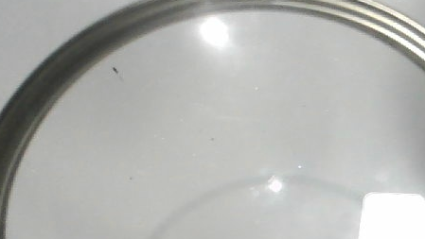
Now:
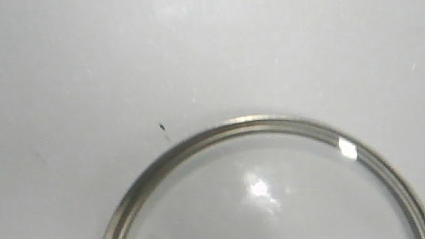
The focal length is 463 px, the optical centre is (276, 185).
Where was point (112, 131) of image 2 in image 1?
hidden
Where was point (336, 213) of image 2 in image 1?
[278, 159]
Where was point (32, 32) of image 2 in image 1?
out of view
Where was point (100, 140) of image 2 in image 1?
hidden
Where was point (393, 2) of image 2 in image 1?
out of view
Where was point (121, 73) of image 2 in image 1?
[63, 15]
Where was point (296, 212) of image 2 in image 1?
[241, 157]
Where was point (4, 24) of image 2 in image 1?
out of view
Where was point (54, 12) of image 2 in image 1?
out of view
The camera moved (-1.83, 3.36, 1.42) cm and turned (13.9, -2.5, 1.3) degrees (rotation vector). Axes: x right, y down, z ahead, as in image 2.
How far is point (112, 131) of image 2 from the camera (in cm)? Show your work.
In image 1: hidden, so can't triangulate
Depth by eye: about 23.8 cm
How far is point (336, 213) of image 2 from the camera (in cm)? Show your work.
In image 1: (278, 159)
Lens distortion: small
Without the rotation = (278, 159) rotated by (-13.9, 2.5, -1.3) degrees = (299, 272)
Parallax in y = 272 - 213 = 59 px
Pixels from centre = 272 - 185 = 87 px
Depth = (focal length * move down - pixels from centre * move ahead) / parallax = (463 * 3.36 - 87 * 1.42) / 59 = (1555.68 - 123.54) / 59 = 1432.14 / 59 = 24.3 cm
